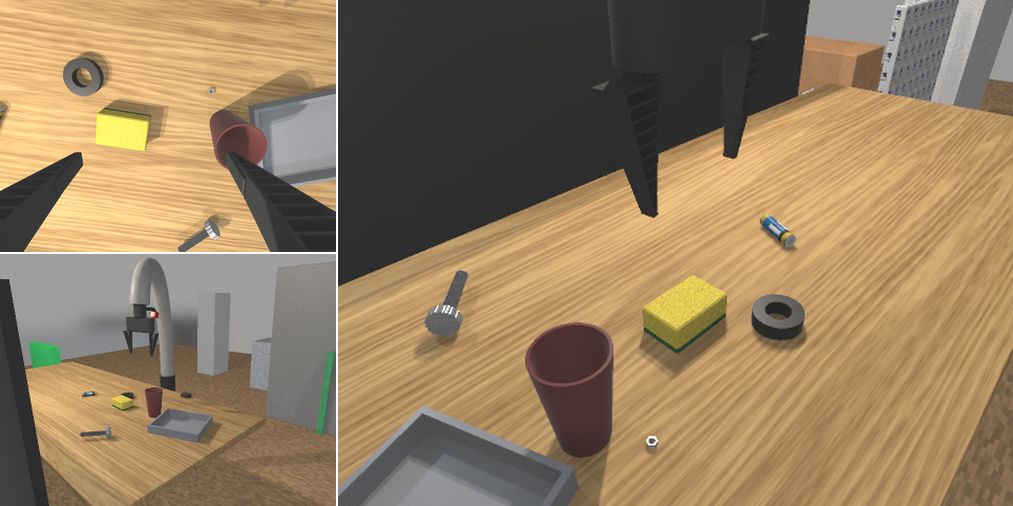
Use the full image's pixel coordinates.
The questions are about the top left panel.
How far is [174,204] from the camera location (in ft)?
1.503

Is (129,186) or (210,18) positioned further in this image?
(129,186)

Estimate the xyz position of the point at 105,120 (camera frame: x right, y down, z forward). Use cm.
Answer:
(-10.5, -0.9, 35.7)

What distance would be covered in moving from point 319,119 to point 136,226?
42.8 centimetres

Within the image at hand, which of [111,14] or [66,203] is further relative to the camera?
[66,203]

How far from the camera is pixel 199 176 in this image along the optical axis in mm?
433

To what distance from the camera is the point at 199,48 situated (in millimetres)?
351

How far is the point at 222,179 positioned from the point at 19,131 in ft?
1.332

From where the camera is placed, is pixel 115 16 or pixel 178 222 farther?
pixel 178 222

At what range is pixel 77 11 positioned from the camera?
336 millimetres

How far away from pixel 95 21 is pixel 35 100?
179mm

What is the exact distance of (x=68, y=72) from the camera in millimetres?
349

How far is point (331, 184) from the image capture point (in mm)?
433

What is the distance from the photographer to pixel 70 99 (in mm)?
384

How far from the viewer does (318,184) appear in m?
0.434

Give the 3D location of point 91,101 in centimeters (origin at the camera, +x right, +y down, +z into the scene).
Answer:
(-13.8, -4.4, 38.5)

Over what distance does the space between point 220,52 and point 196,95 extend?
0.264 ft

